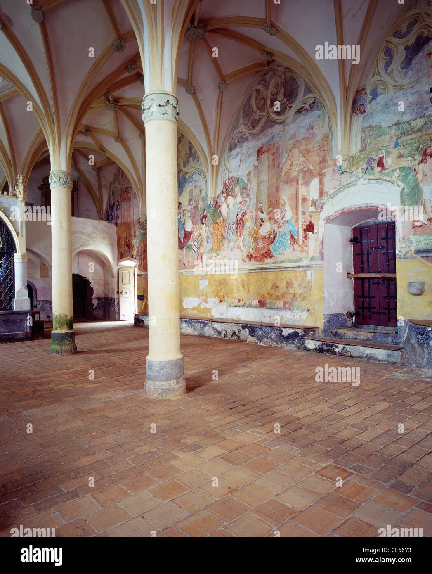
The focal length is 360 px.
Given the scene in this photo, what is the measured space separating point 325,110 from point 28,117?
1066 centimetres

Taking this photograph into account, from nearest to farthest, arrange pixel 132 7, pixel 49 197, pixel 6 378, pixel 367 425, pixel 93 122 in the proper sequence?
pixel 367 425
pixel 132 7
pixel 6 378
pixel 93 122
pixel 49 197

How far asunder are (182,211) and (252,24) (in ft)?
21.9

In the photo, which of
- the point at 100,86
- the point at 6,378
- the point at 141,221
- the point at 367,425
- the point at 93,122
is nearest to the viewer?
the point at 367,425

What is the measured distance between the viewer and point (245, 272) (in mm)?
11164

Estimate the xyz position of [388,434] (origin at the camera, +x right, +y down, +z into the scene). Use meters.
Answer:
(1.76, 1.51, 3.72)

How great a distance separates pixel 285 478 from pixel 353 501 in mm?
531

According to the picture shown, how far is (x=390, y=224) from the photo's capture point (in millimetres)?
8500

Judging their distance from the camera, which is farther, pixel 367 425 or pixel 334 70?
pixel 334 70

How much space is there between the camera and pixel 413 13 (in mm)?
7172

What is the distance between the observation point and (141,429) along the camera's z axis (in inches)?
156

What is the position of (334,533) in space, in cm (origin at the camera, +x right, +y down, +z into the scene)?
(72, 149, 220)

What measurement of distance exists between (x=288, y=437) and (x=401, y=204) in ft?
18.9

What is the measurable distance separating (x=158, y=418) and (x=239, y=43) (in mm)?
10191

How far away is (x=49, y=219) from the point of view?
18219 millimetres

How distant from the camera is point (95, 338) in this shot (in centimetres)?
1228

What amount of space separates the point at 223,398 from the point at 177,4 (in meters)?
5.71

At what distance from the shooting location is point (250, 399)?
16.4 feet

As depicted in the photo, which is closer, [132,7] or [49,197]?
[132,7]

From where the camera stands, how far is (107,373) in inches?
268

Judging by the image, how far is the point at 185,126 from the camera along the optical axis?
1212cm

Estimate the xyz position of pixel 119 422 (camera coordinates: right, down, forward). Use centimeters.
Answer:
(-112, 157, 420)

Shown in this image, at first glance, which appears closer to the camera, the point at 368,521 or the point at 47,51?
the point at 368,521
